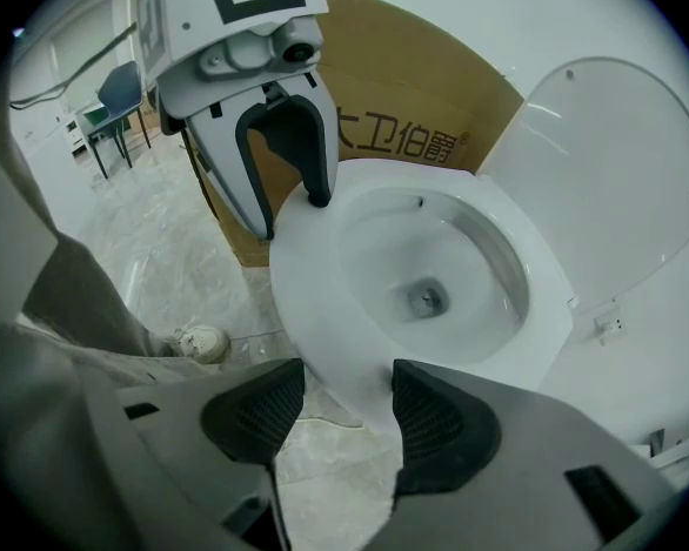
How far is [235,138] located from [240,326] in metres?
0.522

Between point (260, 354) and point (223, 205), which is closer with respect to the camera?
point (223, 205)

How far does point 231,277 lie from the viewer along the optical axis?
532 millimetres

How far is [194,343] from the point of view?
1.184 ft

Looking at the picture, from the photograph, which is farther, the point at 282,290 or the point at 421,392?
the point at 282,290

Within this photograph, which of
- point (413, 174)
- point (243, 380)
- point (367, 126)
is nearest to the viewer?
point (243, 380)

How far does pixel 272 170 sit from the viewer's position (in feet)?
1.017

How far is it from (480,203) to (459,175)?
0.065m

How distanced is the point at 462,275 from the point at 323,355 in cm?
35.5

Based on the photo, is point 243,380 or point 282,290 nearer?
point 243,380

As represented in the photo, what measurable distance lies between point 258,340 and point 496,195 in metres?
0.674

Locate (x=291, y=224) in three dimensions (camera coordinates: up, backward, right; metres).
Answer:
(0.040, -0.134, -0.042)

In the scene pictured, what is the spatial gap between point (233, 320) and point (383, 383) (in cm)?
52.8

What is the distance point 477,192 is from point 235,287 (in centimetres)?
67.5

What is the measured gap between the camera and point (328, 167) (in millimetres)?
141

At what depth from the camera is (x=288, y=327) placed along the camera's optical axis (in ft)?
0.344

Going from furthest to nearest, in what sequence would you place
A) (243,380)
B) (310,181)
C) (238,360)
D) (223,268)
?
(223,268) > (238,360) > (310,181) > (243,380)

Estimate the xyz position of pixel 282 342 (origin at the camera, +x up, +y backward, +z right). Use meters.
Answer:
(-0.191, -0.476, -0.176)

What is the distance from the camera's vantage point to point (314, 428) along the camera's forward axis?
1.187ft

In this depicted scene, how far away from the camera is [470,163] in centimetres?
38.3

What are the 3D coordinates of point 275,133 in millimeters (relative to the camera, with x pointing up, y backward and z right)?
(136, -138, -66)

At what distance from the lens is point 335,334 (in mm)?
107

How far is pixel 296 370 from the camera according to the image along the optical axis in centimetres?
8.0
